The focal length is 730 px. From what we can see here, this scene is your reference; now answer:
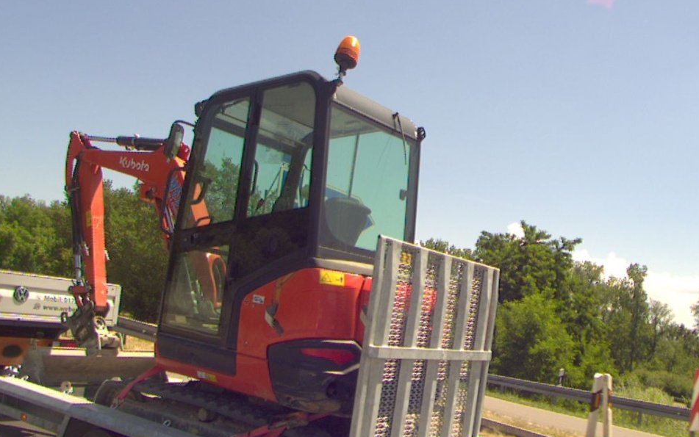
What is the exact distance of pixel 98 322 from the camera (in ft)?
20.8

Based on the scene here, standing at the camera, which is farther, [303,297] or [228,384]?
[228,384]

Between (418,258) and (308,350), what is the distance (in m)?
0.90

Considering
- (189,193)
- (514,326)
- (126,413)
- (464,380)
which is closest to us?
(464,380)

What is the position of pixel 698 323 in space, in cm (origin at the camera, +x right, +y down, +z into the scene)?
(1713, 489, 3383)

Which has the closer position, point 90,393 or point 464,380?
point 464,380

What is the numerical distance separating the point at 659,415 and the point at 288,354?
16104mm

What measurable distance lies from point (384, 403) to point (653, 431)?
51.9 feet

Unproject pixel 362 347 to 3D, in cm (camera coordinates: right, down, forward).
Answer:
(7, 66, 381)

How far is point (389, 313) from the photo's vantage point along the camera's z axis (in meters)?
3.76

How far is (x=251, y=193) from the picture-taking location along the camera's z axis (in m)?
5.44

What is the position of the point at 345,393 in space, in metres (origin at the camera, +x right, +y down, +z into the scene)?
(-0.02, 0.90, 3.84)

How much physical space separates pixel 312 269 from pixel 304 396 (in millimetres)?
698

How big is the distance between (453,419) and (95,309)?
12.8 ft

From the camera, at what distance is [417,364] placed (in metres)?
3.57

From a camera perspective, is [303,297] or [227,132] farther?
[227,132]

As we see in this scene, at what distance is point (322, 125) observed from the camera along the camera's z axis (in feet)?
14.3

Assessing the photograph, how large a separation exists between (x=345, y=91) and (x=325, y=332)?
1289 millimetres

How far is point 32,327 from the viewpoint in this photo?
588 cm

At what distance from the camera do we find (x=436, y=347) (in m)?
3.50

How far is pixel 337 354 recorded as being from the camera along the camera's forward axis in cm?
397

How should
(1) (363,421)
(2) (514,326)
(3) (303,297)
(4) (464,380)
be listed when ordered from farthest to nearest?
(3) (303,297)
(1) (363,421)
(2) (514,326)
(4) (464,380)

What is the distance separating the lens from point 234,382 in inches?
241
